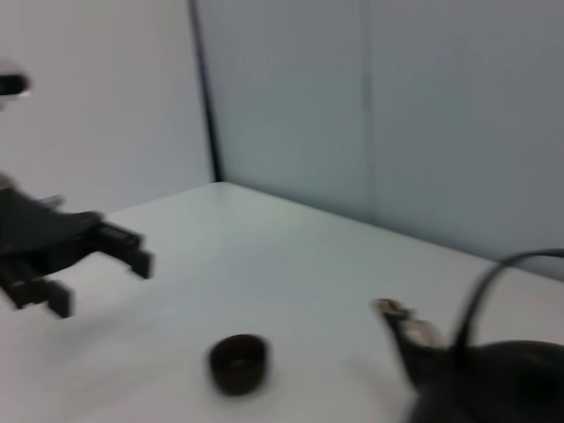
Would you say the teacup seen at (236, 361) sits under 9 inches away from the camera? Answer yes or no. No.
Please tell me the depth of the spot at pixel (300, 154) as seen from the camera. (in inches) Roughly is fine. Approx. 32 inches.
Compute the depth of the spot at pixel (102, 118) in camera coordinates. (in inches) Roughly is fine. Approx. 35 inches.
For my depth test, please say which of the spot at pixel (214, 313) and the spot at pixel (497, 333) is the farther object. The spot at pixel (214, 313).
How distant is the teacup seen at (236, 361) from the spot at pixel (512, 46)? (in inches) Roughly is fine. Approx. 15 inches.
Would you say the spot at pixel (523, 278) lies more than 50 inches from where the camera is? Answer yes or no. No.
